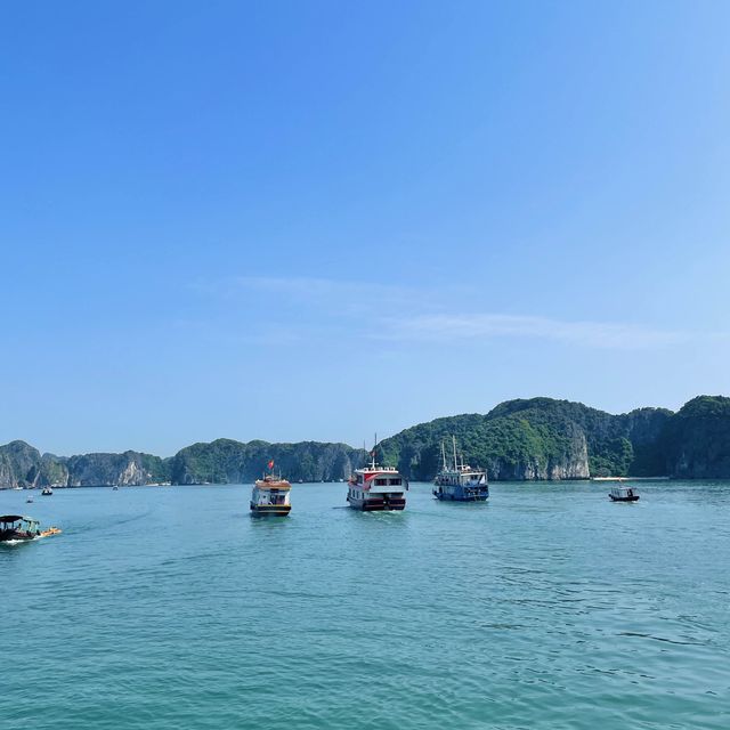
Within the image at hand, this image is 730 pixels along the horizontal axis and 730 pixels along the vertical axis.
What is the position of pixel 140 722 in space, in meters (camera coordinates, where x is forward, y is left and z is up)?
(20.53, 7.29, -11.64)

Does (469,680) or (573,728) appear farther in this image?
(469,680)

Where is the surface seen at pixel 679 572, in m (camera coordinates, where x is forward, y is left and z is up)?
(45.25, -22.54, -14.85)

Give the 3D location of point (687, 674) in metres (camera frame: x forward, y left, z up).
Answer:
(23.89, -12.20, -11.73)

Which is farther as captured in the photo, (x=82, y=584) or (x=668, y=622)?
(x=82, y=584)

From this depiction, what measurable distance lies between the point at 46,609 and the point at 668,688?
110ft

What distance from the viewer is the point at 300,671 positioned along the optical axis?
25141 mm

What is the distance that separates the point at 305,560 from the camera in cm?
5453

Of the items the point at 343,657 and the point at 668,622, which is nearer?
the point at 343,657

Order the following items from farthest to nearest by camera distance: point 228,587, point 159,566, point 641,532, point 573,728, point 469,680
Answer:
point 641,532 > point 159,566 > point 228,587 > point 469,680 > point 573,728

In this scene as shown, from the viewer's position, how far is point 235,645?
2870 centimetres

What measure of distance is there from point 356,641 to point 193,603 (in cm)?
1319

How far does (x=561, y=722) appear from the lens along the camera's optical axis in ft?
65.0

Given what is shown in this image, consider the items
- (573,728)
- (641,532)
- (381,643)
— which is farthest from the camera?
(641,532)

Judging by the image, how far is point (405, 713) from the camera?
20719 millimetres

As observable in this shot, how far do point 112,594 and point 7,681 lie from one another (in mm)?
16596

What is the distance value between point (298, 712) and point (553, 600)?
2038 cm

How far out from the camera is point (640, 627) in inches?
1195

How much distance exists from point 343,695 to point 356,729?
302cm

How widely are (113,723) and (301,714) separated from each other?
6.12m

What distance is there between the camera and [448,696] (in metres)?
22.1

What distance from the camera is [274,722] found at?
20266 millimetres

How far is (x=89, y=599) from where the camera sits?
39.9 meters
